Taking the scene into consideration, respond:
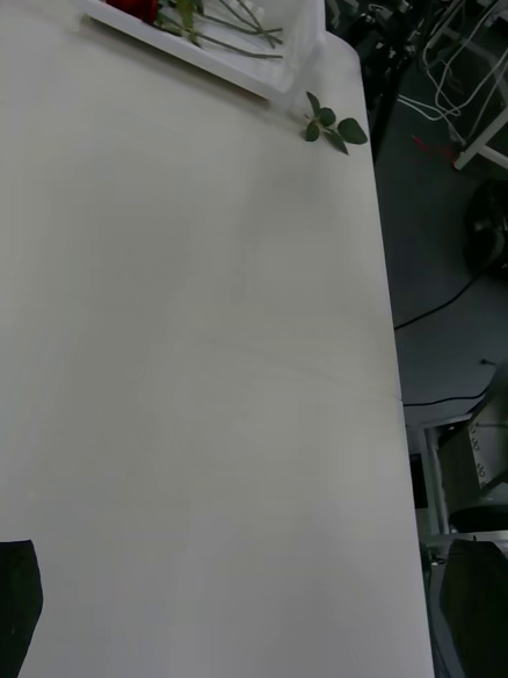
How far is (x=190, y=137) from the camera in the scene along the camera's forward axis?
60.3 cm

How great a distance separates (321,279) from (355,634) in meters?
0.371

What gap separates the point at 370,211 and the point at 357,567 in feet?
1.630

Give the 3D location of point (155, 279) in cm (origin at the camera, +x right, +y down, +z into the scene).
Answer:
(-10.0, -6.1, 46.3)

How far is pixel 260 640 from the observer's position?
341 millimetres

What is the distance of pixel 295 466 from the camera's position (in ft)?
1.394

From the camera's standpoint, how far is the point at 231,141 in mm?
637

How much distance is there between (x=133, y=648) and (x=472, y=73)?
3.951 m

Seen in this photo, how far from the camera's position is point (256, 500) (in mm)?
393

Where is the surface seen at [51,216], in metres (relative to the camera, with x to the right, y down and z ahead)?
(-0.203, -0.123, 0.448)

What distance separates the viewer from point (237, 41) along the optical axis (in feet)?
2.523

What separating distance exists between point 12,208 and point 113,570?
34.1 centimetres

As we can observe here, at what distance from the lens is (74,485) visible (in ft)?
1.112

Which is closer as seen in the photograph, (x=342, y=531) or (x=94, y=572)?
(x=94, y=572)

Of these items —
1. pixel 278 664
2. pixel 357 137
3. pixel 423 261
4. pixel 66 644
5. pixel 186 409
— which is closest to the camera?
pixel 66 644

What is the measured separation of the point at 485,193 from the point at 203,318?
2333 mm

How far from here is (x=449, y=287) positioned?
202.1 cm

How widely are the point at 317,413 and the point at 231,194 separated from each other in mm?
300

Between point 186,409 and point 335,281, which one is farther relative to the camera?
point 335,281

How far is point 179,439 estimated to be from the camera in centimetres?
39.1

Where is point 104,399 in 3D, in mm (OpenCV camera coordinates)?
(-125, 51, 380)

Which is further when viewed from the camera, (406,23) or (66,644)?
(406,23)

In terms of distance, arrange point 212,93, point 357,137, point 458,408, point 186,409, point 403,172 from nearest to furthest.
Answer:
point 186,409
point 212,93
point 357,137
point 458,408
point 403,172
